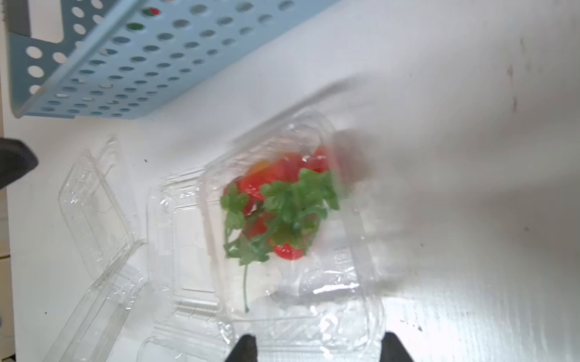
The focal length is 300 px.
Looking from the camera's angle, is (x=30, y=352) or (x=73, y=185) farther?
(x=30, y=352)

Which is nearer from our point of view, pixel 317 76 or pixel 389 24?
pixel 389 24

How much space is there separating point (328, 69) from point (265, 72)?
0.145ft

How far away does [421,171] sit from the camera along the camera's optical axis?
133 millimetres

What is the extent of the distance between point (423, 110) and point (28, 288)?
59.7cm

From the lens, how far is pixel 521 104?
0.364ft

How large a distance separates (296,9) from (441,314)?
156 mm

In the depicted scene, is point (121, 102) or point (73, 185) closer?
point (121, 102)

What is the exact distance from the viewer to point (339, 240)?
6.28 inches

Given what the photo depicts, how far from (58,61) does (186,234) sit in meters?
0.183

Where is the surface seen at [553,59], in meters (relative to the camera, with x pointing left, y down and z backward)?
(-0.097, -0.042, -0.105)

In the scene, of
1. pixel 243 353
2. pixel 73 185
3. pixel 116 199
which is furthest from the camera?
pixel 73 185

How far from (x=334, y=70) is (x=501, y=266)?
114 millimetres

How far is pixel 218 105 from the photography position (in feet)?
0.692

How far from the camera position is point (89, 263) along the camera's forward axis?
0.342m

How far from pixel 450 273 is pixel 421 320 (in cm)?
2.6

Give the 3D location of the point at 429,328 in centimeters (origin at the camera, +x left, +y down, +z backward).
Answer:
(-6.5, 6.3, -13.4)

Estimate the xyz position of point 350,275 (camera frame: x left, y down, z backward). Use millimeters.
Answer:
(-33, 47, -157)

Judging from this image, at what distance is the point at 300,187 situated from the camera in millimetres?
158

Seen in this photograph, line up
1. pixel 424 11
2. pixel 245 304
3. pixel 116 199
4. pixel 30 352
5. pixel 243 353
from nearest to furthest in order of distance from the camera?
pixel 243 353, pixel 424 11, pixel 245 304, pixel 116 199, pixel 30 352

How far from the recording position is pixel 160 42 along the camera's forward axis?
167 millimetres

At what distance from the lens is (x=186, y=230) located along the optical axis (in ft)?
0.780

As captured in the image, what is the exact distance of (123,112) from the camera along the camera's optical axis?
0.820 feet
